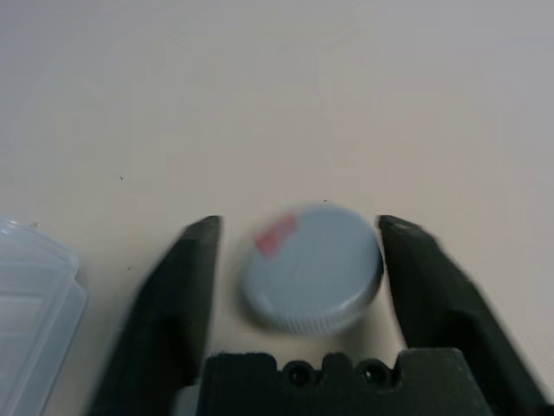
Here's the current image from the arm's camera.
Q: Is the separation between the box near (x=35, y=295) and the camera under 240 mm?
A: Yes.
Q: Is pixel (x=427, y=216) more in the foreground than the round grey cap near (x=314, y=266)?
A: No.
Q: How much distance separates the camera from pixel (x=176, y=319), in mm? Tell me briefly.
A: Close to 76 mm.
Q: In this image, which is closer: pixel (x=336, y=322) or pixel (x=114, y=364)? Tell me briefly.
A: It's pixel (x=114, y=364).
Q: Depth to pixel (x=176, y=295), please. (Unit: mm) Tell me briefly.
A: It's about 81 mm away.
